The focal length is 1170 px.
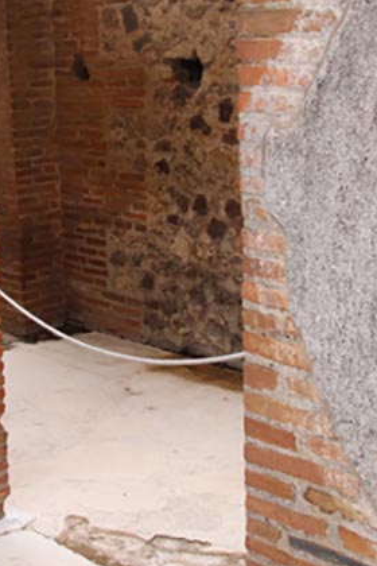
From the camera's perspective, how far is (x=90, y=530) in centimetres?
480

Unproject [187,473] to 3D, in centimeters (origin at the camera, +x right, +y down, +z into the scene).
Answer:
(-1, 86, 538)

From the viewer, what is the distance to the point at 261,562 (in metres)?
2.82

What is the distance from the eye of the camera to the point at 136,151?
23.7 feet

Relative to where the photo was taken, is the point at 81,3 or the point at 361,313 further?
the point at 81,3

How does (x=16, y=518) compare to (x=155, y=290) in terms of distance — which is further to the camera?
(x=155, y=290)

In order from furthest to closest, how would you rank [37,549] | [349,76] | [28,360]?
[28,360], [37,549], [349,76]

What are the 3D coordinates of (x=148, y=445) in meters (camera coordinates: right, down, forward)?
(-0.19, 0.78, 5.72)

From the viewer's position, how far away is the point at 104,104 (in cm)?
737

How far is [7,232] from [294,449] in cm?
536

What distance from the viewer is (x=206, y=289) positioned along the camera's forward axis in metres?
6.98

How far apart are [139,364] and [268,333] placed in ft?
14.5

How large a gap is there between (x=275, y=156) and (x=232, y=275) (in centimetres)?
423

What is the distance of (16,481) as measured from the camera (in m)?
5.25

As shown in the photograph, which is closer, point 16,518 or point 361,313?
point 361,313

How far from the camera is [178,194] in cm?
701

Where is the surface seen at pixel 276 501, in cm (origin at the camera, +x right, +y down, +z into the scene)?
(20, 50, 275)

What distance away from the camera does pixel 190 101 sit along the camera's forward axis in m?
6.79

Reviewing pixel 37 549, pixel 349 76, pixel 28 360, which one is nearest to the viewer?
pixel 349 76

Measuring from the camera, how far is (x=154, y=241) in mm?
7260

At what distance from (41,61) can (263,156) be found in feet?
17.4

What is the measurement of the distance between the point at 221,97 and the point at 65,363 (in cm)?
181

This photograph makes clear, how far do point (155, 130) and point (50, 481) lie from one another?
258cm
